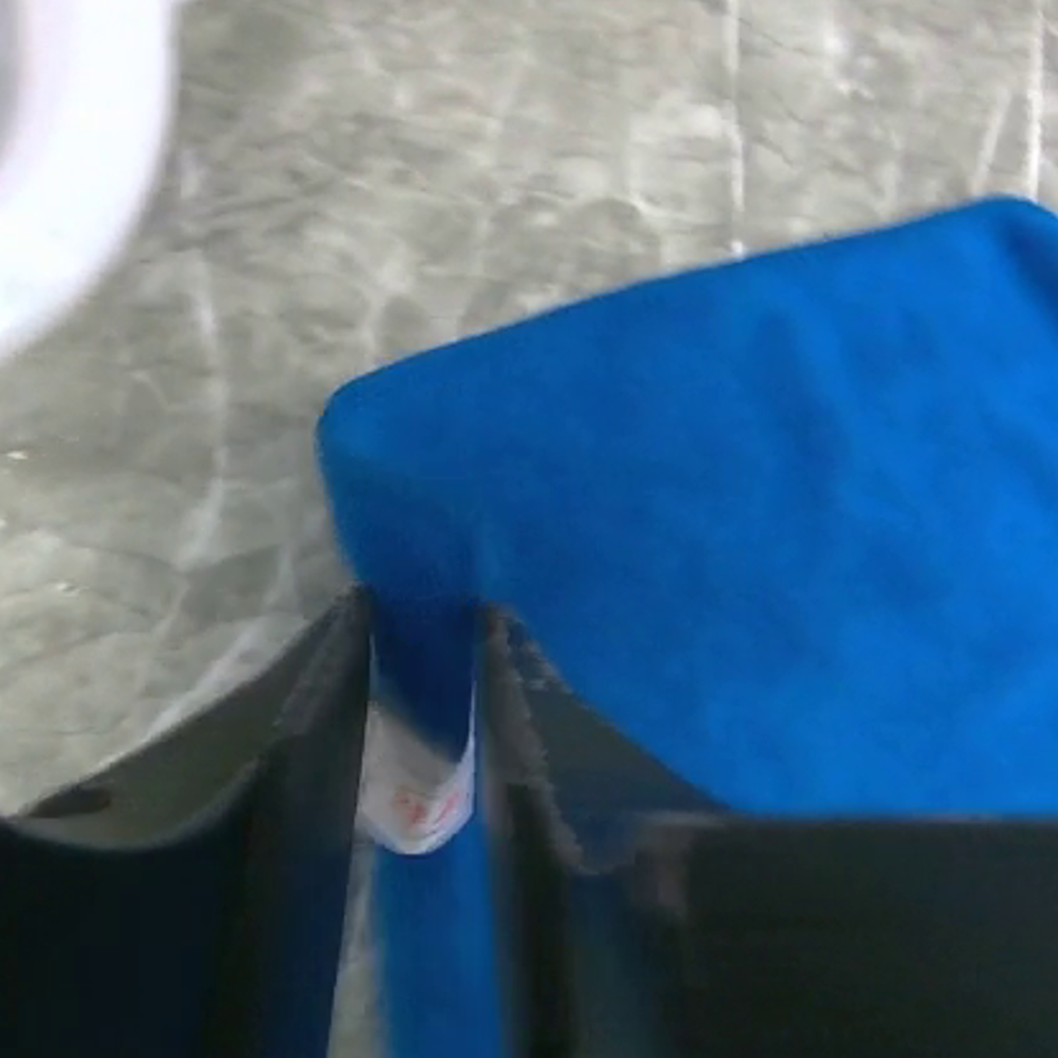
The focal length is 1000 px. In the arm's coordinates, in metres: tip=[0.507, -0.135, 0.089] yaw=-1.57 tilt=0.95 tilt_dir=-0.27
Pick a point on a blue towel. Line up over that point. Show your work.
Blue towel: pixel (809, 503)
Spot straight below the gripper: (322, 591)
Offset right in the image ≈ 0.122 m
Offset up in the image ≈ 0.021 m
Image right, in the arm's axes = (cos(yaw), sin(yaw)) = (cos(-1.57), sin(-1.57)) = (0.001, -1.000)
Image up, in the arm's axes = (-sin(yaw), cos(yaw)) = (1.000, 0.001)
Move = offset right × image right + offset up × image up = 0.122 × (0.001, -1.000) + 0.021 × (1.000, 0.001) = (0.021, -0.122) m
New position = tip + move = (0.507, -0.135) + (0.021, -0.122) = (0.528, -0.257) m
Length of the move = √(0.021² + (-0.122)²) = 0.124 m
Lined up already (within 0.02 m)? 0.124 ≥ 0.02, so no
